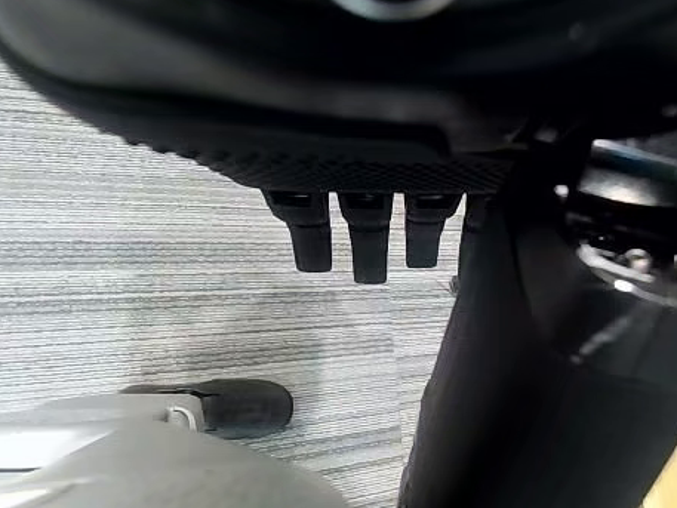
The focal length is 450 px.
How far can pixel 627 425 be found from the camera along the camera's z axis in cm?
5.1

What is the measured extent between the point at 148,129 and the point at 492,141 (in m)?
0.047

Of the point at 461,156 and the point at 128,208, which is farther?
the point at 128,208

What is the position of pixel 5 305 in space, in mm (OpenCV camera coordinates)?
(-368, 60, 565)

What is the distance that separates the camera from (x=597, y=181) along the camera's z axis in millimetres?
59

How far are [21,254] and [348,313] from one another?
381 mm

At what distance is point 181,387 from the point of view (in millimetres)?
576

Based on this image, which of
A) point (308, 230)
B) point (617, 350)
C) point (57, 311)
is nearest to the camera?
point (617, 350)

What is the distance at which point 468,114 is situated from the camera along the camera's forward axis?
0.057 meters

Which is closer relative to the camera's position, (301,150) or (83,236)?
(301,150)

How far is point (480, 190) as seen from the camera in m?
0.080

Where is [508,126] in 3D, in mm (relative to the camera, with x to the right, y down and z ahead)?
(23, -17, 59)

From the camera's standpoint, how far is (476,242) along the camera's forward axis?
70 millimetres

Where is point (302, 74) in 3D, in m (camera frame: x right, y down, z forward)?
(-0.004, -0.021, 0.055)

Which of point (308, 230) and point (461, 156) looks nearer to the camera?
point (461, 156)

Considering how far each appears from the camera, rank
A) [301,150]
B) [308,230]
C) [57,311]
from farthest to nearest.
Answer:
[57,311], [308,230], [301,150]

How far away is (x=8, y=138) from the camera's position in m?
0.589

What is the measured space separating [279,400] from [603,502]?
0.533 meters

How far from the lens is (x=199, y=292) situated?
1.943ft

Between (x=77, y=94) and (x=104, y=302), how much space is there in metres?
0.572

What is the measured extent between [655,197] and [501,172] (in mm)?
23

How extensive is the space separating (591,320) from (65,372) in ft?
2.064

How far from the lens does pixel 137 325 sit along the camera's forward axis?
0.577 meters
